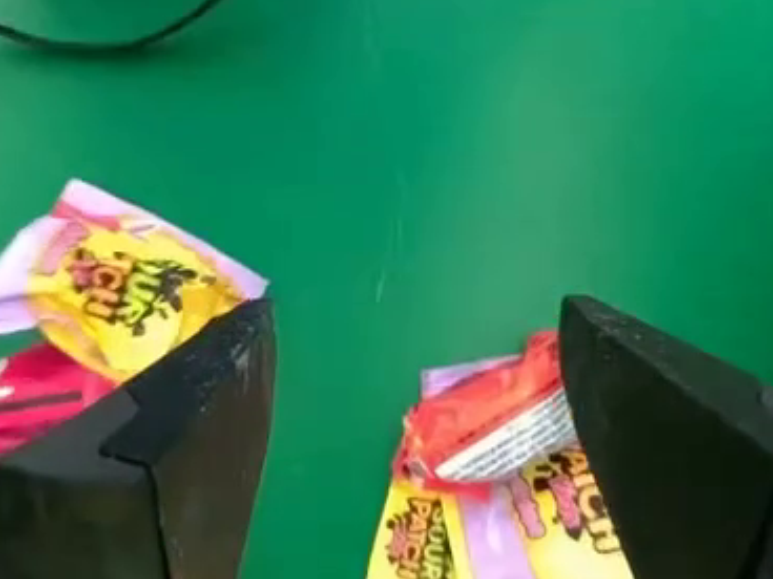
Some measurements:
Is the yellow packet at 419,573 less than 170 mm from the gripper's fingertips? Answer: Yes
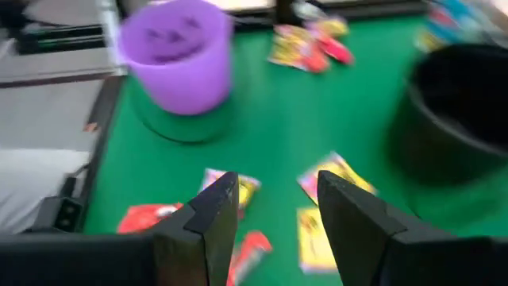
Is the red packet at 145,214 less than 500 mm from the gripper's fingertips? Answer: Yes
